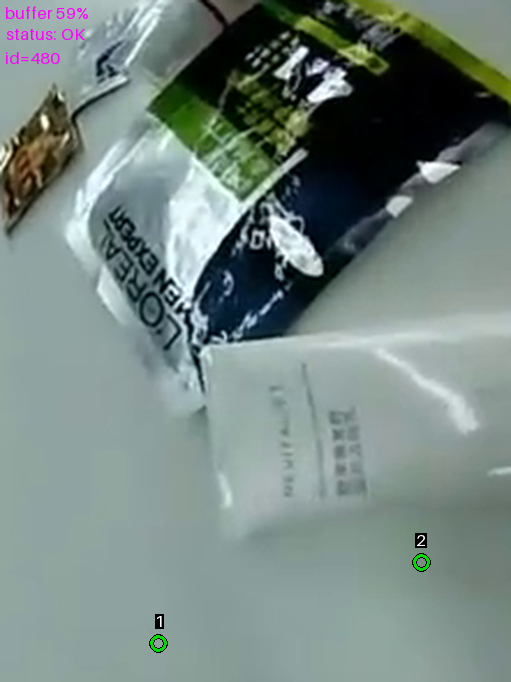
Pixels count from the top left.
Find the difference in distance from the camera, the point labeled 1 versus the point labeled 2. Something like 3.8cm.
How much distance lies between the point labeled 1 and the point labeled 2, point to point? About 11.0cm, straight-line.
